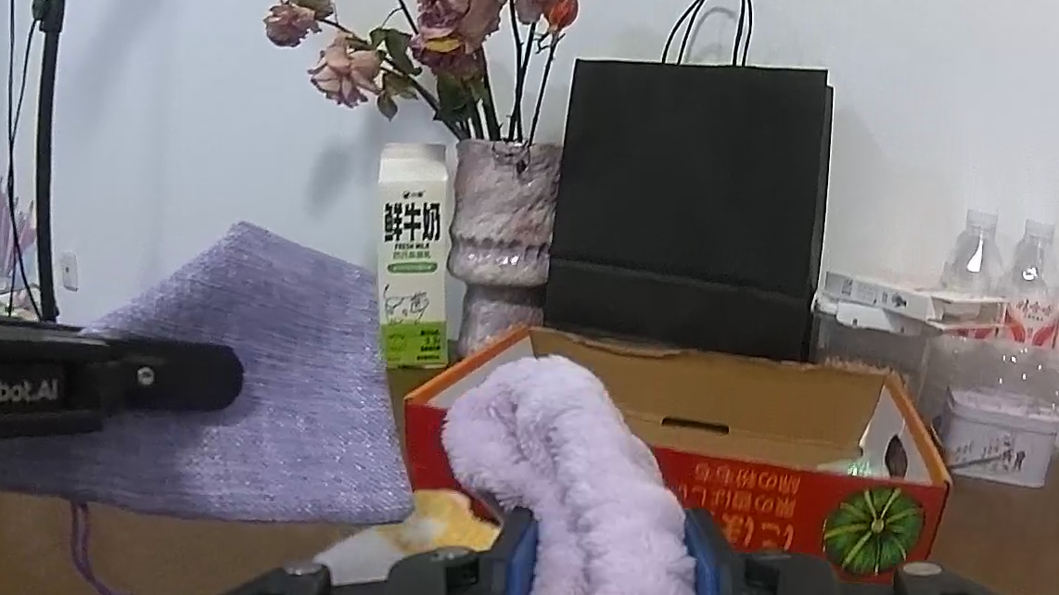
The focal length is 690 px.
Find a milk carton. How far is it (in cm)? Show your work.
Location: (414, 268)
Edges: (376, 256), (447, 257)
Size in the image = √((447 − 376)² + (257 − 256)²) = 71 px
True size ≈ 7.3 cm
Distance = focal length × true size / size in the image = 690 × 7.3 / 71 = 70.9 cm
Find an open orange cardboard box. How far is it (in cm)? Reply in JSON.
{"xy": [796, 499], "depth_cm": 36.6}
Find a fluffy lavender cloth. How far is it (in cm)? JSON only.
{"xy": [581, 508], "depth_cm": 12.3}
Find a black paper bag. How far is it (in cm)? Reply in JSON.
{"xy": [690, 202], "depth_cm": 60.8}
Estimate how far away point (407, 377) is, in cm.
68.0
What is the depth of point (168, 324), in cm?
16.7
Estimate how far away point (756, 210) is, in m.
0.583
